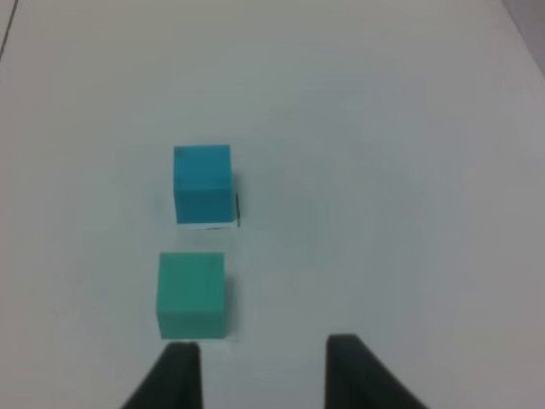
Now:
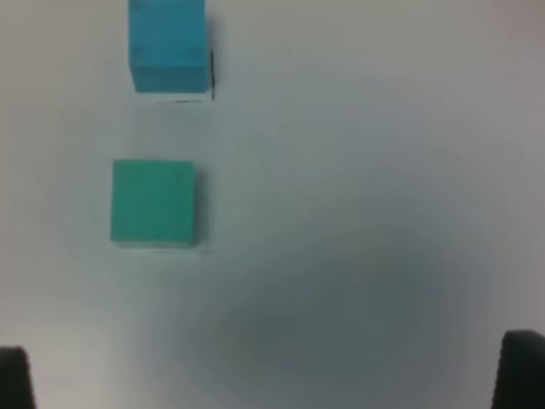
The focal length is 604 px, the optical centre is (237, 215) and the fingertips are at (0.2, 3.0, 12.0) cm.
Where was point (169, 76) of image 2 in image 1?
[204, 200]
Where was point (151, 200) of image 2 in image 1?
[190, 280]
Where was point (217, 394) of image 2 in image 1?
out of view
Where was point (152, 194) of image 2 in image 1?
[191, 276]
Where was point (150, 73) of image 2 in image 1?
[189, 197]
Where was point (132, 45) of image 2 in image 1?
[176, 178]
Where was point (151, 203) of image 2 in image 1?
[189, 282]
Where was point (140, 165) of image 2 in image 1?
[181, 256]
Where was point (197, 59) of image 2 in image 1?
[223, 184]
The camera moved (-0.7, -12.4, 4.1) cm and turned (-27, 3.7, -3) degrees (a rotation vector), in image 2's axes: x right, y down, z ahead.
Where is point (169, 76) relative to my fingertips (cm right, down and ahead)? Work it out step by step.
In image 1: (204, 200)
Lens distortion: small
Corrected for the turn = (204, 200) rotated by (27, -3.7, 3) degrees = (166, -116)
Shift in y = -116 − 76 = -192 px
Pixels from centre = -116 − 215 = -331 px
Depth = (focal length × move down − pixels from centre × move ahead) ÷ shift = (604 × (-12.4) − (-331) × 4.1) ÷ (-192) = (-7489.6 − (-1357.1)) ÷ (-192) = -6132.5 ÷ (-192) = 31.9 cm
Right of the camera = (x − centre x) × depth ÷ focal length = (169 − 237) × 31.9 ÷ 604 = -3.6 cm
Down from the camera = (y − centre y) × depth ÷ focal length = (76 − 215) × 31.9 ÷ 604 = -7.3 cm
From the fingertips = (right, down, depth) − fingertips = (-3.6, -7.3, 31.9) − (0.2, 3.0, 12.0) = (-3.8, -10.3, 19.9) cm
Between the fingers? no
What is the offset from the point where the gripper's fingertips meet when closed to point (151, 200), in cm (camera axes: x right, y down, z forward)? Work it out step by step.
In image 1: (190, 280)
Lens distortion: small
Corrected for the turn = (190, 280) rotated by (27, -3.7, 3) degrees = (150, -20)
Shift in y = -20 − 200 = -220 px
Pixels from centre = -20 − 215 = -235 px
Depth = (focal length × move down − pixels from centre × move ahead) ÷ shift = (604 × (-12.4) − (-235) × 4.1) ÷ (-220) = (-7489.6 − (-963.5)) ÷ (-220) = -6526.1 ÷ (-220) = 29.7 cm
Right of the camera = (x − centre x) × depth ÷ focal length = (151 − 237) × 29.7 ÷ 604 = -4.2 cm
Down from the camera = (y − centre y) × depth ÷ focal length = (200 − 215) × 29.7 ÷ 604 = -0.7 cm
From the fingertips = (right, down, depth) − fingertips = (-4.2, -0.7, 29.7) − (0.2, 3.0, 12.0) = (-4.4, -3.7, 17.7) cm
Between the fingers? no
